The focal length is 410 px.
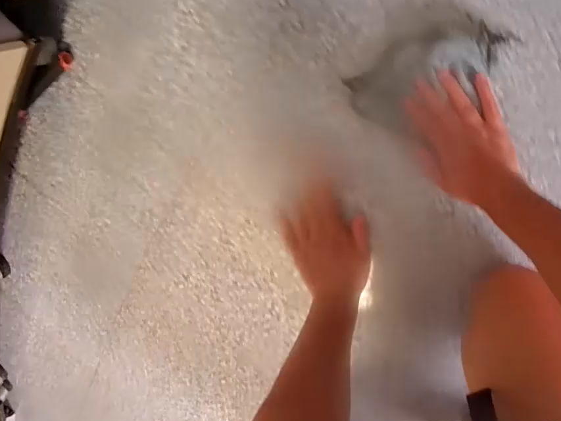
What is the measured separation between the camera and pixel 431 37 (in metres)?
0.422

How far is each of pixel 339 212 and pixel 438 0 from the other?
29.3cm

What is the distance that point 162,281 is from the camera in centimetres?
65.5

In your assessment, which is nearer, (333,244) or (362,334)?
(333,244)

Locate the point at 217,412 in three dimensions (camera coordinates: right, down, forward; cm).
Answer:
(-15.3, 42.3, 77.5)

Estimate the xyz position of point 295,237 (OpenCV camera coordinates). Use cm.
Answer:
(2.0, 3.6, 54.4)

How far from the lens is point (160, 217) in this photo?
603 millimetres

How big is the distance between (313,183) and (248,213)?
10.6 centimetres

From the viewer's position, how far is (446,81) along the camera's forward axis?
42.8cm

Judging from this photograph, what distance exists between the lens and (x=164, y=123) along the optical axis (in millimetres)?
542

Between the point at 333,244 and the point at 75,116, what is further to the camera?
the point at 75,116

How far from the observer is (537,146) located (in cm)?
44.7

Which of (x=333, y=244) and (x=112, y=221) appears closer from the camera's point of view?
(x=333, y=244)

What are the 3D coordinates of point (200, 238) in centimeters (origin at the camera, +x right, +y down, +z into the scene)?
(-12.1, 4.3, 60.1)

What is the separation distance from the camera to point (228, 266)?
611mm

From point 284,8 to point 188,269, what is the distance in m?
0.407

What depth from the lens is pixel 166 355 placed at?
725 mm

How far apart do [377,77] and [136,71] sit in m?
0.332

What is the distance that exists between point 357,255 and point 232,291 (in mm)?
222

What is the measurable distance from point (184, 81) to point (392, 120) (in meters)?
0.278

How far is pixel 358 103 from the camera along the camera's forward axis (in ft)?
1.535
